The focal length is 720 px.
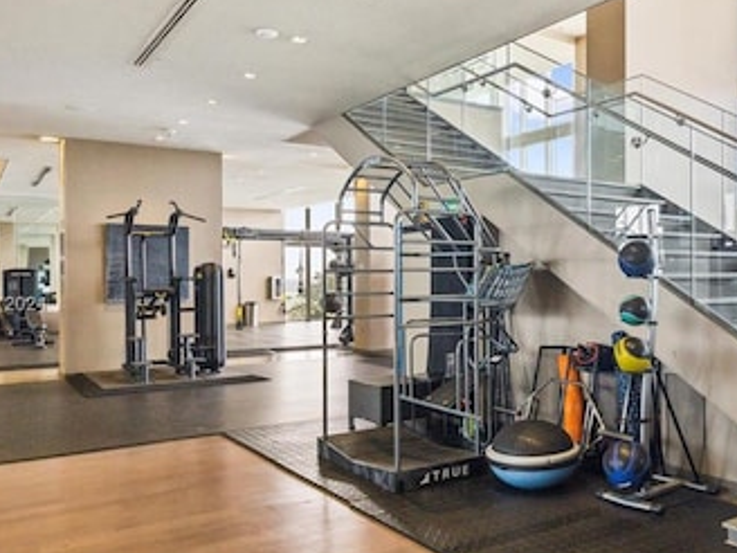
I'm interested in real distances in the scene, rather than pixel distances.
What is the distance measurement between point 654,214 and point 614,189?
0.73 metres

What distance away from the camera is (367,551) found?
3.87 metres

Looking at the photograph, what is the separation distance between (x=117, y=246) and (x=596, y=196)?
7823 mm

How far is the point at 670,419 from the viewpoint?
508 centimetres

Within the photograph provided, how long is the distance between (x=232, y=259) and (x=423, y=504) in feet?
56.4

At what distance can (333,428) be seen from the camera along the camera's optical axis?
22.7ft

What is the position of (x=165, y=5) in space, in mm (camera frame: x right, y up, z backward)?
(-1455, 1991, -5691)

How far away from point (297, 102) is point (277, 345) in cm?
727

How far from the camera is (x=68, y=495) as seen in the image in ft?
16.9

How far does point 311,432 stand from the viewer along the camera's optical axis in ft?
22.2

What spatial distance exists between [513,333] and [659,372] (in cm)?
187

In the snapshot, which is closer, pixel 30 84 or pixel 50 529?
pixel 50 529

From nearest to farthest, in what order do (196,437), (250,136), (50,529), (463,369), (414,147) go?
(50,529), (463,369), (196,437), (414,147), (250,136)

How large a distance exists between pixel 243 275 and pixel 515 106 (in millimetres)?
15443

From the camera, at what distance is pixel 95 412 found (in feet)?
26.6

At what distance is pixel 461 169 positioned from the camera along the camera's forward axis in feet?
23.7

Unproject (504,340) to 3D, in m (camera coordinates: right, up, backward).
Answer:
(1.09, -0.51, -5.60)

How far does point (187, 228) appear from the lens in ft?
39.1

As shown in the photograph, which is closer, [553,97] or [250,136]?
[553,97]

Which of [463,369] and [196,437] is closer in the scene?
[463,369]

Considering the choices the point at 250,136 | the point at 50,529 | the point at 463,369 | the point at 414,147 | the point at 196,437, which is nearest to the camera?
the point at 50,529

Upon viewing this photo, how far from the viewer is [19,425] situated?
749 centimetres

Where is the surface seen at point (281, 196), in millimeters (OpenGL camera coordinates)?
(-2123, 2040, -19243)
